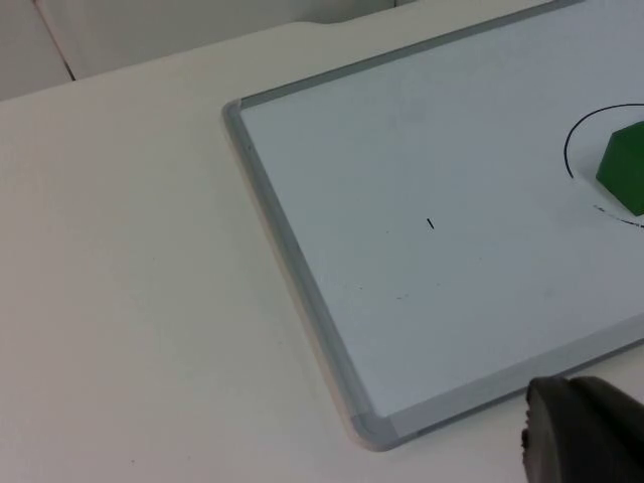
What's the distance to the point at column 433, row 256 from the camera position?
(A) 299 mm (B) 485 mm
(B)
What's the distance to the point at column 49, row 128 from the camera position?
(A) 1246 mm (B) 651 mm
(B)
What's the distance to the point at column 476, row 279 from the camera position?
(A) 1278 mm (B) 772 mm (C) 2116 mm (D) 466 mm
(D)
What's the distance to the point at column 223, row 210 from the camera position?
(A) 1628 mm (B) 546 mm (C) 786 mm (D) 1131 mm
(B)
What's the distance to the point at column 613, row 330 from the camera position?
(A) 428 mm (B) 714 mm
(A)
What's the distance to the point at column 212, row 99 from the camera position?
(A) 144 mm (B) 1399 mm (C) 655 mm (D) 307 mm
(C)
